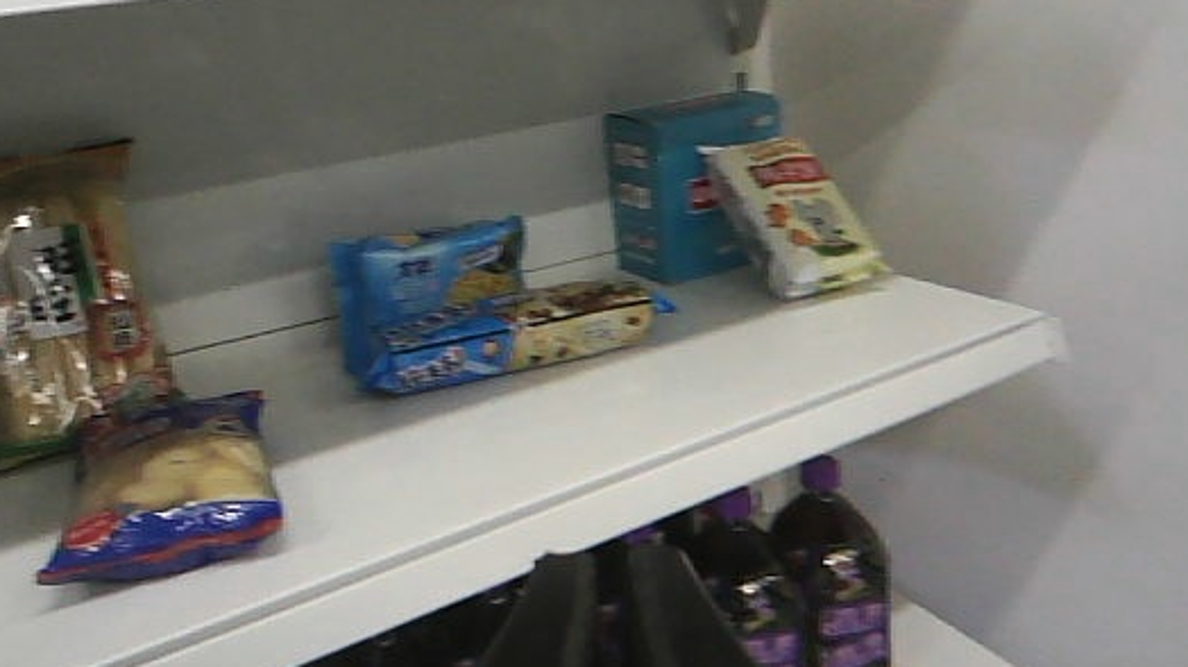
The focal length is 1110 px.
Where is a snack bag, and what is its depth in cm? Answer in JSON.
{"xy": [30, 225], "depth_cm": 72.7}
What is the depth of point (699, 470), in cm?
66.8
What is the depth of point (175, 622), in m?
0.54
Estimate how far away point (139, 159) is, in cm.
79.6
